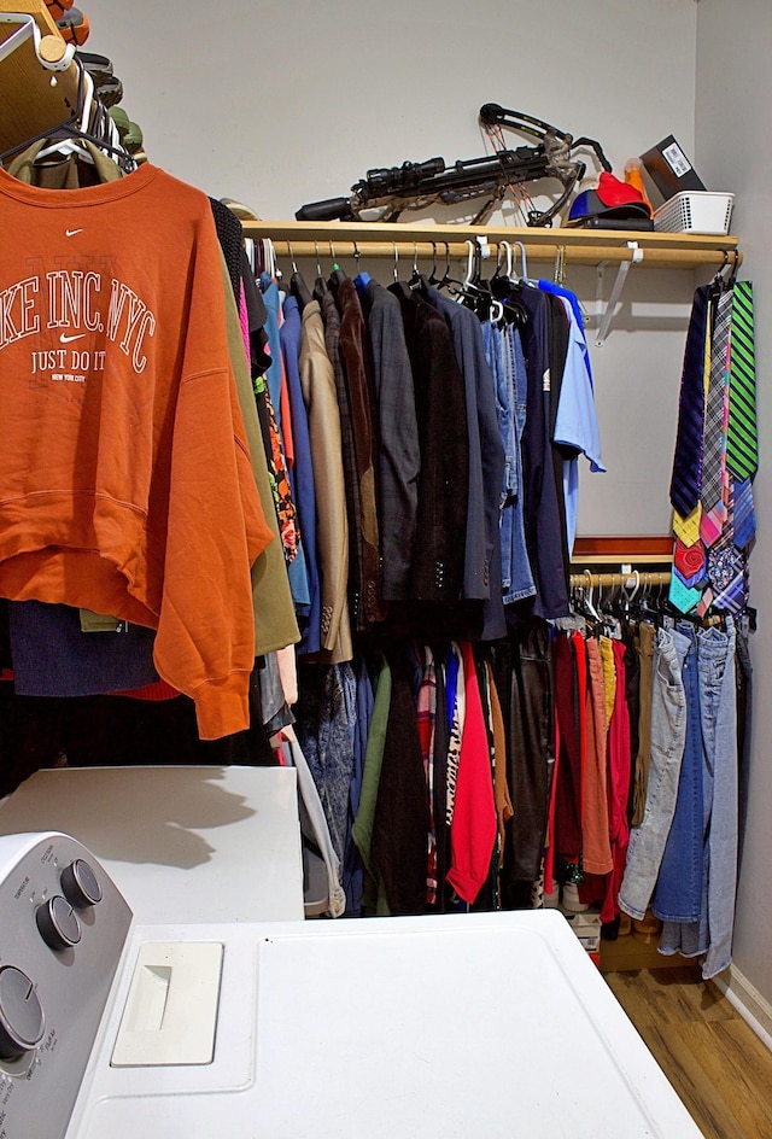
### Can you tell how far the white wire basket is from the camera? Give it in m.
~2.37 m

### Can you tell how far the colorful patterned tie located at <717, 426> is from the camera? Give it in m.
~2.36 m

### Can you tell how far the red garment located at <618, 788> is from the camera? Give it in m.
~2.39 m

